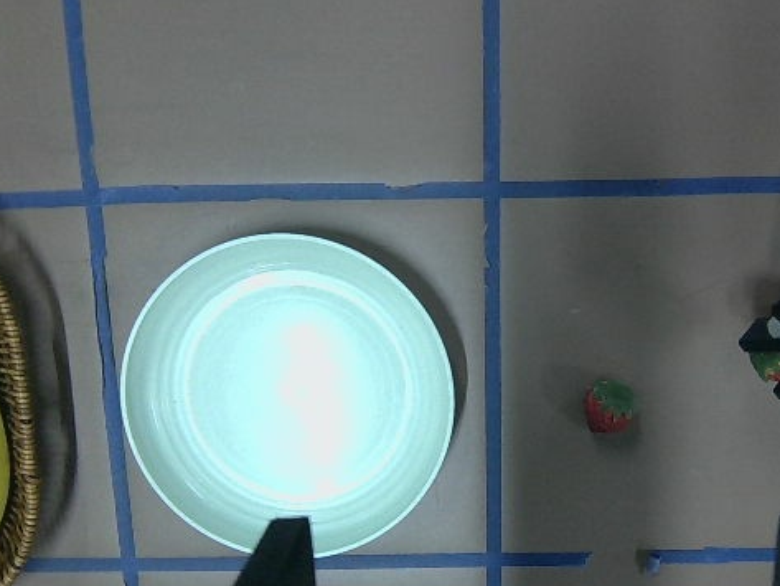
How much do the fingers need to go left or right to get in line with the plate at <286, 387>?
142 millimeters left.
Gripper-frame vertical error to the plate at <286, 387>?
49 millimeters down.
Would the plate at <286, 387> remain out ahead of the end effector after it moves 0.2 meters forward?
Yes.
